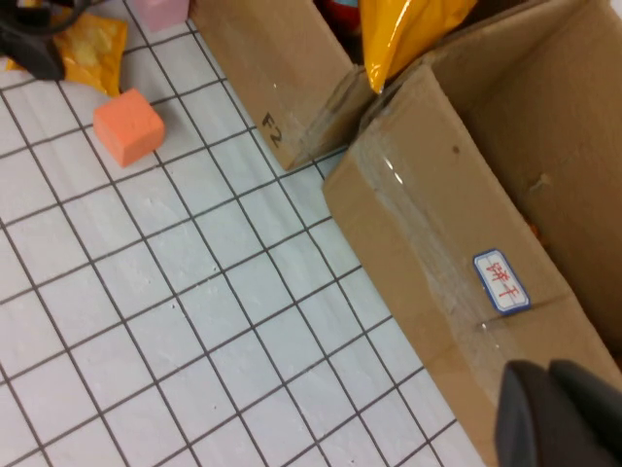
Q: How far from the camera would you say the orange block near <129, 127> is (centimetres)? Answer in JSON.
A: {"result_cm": 41}
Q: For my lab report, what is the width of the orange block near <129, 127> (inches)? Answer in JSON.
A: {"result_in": 2}
